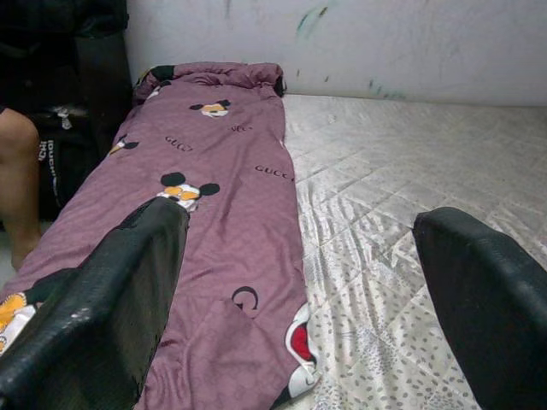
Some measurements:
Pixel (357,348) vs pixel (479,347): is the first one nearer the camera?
No.
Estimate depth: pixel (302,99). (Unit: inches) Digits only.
53.0
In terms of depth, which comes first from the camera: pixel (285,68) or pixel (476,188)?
pixel (476,188)
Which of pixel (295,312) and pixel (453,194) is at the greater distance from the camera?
pixel (453,194)
